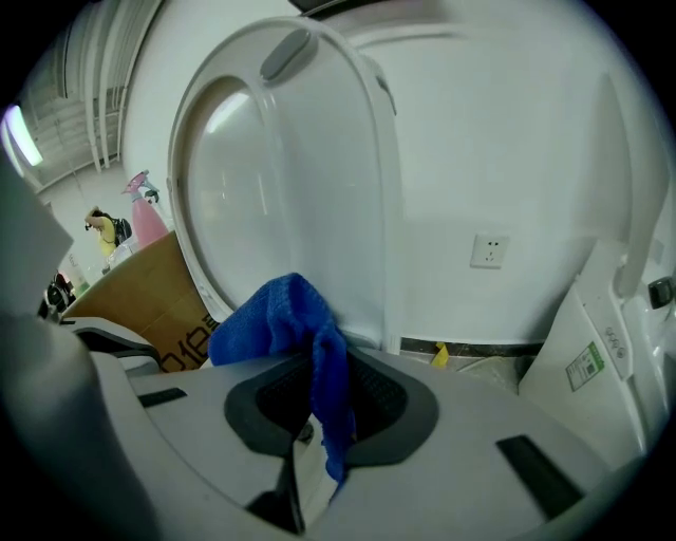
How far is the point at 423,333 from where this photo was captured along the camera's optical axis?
0.511 meters

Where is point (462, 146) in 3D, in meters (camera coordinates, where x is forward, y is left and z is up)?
(0.214, -0.240, 0.240)

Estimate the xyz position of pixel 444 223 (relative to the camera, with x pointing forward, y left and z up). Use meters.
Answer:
(0.311, -0.238, 0.105)

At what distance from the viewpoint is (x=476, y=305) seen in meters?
0.376

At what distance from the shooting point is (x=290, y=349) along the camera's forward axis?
0.095 meters

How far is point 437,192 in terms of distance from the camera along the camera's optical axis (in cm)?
28.3

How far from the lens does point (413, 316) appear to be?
1.595 feet

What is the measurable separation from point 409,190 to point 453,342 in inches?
21.52

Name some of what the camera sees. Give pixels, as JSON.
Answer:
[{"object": "wall socket", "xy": [490, 250]}, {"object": "blue cloth", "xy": [278, 316]}]

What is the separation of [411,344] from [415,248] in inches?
16.05

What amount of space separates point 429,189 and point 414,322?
414mm

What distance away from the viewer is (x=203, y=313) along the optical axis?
0.299 metres

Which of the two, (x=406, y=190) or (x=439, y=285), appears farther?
(x=439, y=285)

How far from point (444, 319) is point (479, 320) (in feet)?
0.383

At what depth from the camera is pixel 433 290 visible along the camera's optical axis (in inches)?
16.12

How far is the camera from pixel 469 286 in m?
0.360

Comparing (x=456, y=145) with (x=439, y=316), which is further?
(x=439, y=316)

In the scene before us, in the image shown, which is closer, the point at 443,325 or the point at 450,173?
the point at 450,173
